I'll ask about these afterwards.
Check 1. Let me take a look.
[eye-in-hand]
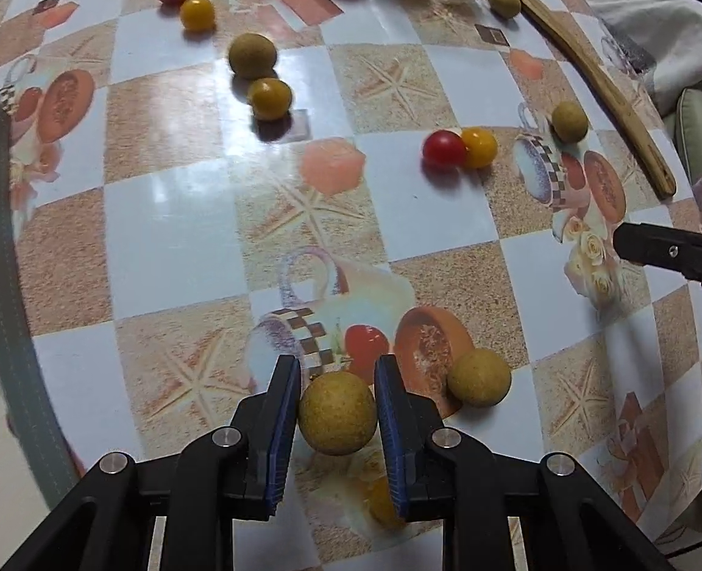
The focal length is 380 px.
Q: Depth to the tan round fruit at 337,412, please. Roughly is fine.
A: 106mm
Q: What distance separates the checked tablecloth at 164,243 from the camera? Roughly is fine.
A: 151mm
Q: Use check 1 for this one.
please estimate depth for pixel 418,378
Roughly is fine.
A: 163mm
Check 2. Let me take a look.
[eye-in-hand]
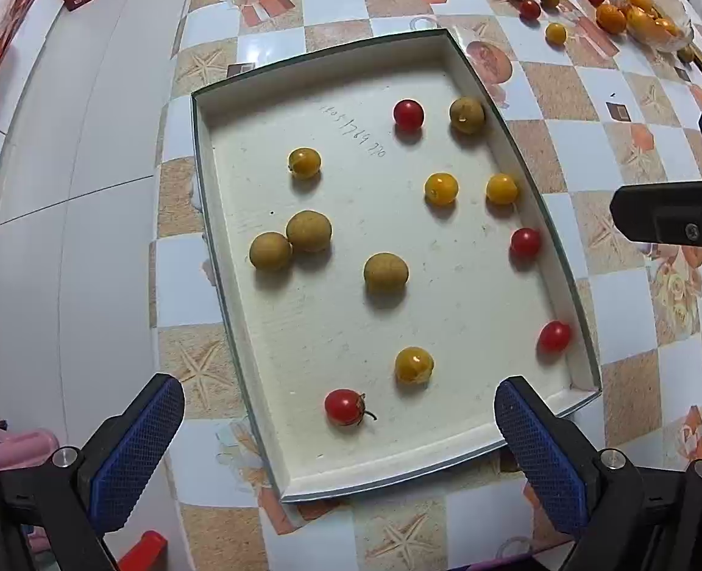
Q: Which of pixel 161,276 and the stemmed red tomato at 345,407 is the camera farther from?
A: pixel 161,276
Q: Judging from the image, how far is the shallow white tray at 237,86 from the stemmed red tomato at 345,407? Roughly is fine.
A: 238mm
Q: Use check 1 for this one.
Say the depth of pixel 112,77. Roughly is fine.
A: 157mm
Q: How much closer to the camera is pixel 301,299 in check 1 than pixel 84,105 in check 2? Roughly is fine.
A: 811mm
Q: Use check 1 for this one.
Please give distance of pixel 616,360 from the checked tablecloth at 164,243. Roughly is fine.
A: 259mm
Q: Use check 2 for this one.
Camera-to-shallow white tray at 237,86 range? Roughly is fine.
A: 247mm
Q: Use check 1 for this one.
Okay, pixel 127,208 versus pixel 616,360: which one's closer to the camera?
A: pixel 127,208
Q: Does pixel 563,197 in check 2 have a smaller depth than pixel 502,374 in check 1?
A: no
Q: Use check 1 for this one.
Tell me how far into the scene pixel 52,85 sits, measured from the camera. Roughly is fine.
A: 149mm
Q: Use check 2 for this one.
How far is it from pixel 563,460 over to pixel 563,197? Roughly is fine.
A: 236mm
